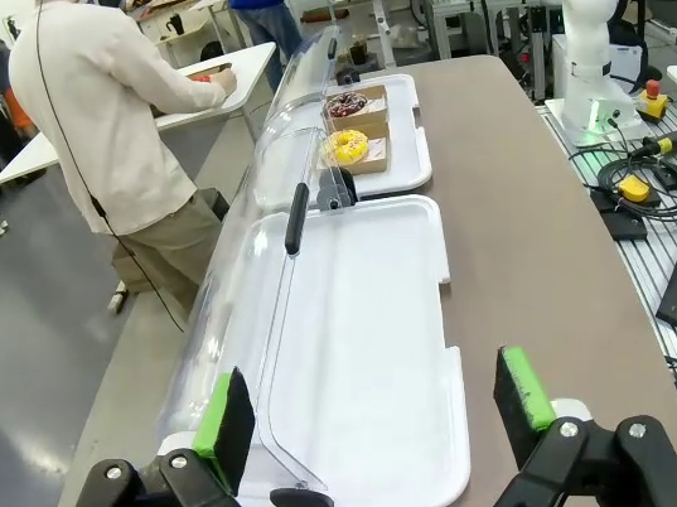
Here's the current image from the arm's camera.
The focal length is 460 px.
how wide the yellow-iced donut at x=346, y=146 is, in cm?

6.4

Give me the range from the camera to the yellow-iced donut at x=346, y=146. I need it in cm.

82.6

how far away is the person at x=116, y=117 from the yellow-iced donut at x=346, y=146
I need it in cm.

49.9

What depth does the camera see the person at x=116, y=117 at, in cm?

88.7

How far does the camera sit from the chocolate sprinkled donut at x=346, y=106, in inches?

37.0

